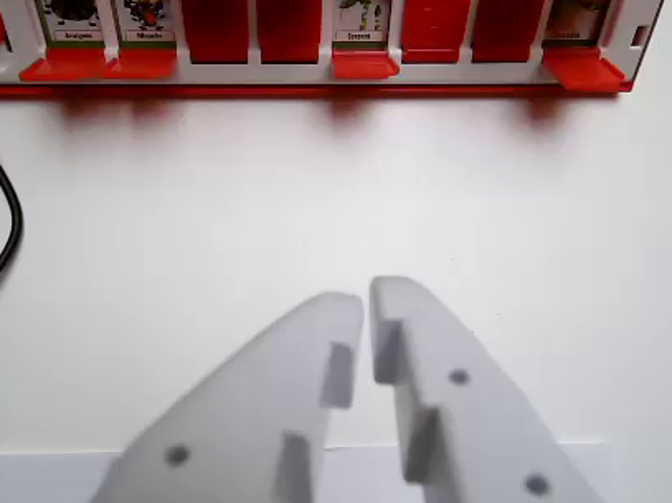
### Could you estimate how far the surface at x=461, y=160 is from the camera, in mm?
276 mm

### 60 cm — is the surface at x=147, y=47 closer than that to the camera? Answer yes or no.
Yes

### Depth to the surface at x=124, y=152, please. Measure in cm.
26.3 cm

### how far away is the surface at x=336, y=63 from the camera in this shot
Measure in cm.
24.8 cm

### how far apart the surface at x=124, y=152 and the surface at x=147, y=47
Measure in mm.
49 mm

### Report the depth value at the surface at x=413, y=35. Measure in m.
0.252 m

